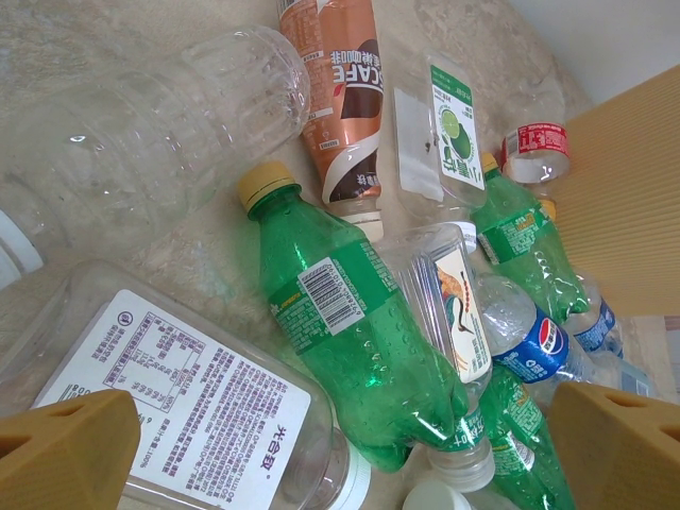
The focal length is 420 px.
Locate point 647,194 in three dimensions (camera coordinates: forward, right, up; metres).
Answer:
(0.352, 0.268, 0.049)

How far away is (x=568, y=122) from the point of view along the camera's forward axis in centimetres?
47.0

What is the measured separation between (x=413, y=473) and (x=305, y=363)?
5.19 inches

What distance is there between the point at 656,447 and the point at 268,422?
137 millimetres

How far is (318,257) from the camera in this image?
0.188m

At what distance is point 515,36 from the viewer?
54.5cm

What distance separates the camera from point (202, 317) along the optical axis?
16.4 cm

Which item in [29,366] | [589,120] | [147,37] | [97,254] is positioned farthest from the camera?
[589,120]

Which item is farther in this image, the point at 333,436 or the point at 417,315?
the point at 417,315

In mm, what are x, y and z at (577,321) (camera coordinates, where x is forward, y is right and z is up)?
(396, 233, -67)

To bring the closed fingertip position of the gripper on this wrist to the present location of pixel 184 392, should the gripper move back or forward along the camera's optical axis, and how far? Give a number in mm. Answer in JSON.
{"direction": "forward", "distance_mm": 59}

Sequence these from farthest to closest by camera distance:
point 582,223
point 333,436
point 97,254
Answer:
point 582,223 > point 333,436 > point 97,254

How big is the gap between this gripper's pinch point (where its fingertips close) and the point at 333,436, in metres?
0.108

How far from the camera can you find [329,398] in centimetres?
19.8

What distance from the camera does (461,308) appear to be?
233 mm

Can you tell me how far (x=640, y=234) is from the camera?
0.361 meters

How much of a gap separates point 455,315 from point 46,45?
24.0cm

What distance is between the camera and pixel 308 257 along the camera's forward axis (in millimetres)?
189

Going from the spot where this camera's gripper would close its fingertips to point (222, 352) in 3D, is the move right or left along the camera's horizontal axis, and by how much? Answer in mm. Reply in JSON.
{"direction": "left", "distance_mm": 46}

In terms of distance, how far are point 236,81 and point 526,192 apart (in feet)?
0.919

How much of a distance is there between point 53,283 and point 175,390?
71mm

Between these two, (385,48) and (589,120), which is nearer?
(385,48)

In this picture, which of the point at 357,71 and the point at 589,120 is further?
the point at 589,120

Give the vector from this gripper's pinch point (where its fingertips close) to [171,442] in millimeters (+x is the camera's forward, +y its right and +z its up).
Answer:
(53, -60, -34)

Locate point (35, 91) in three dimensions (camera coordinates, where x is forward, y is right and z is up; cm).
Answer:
(17.9, -13.1, 7.0)

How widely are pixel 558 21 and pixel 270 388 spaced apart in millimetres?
662

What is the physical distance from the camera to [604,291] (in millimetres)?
424
